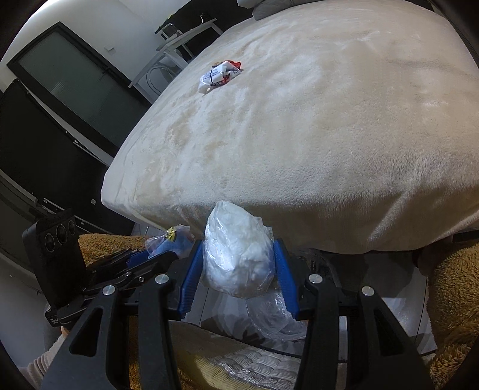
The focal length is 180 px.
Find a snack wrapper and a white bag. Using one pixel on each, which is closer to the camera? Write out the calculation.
Snack wrapper: pixel (225, 70), depth: about 26.6 cm
White bag: pixel (238, 257), depth: about 9.1 cm
Comparison: 9.1 < 26.6
Answer: white bag
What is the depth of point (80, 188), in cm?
92.0
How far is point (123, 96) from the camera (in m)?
1.243
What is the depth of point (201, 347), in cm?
32.1
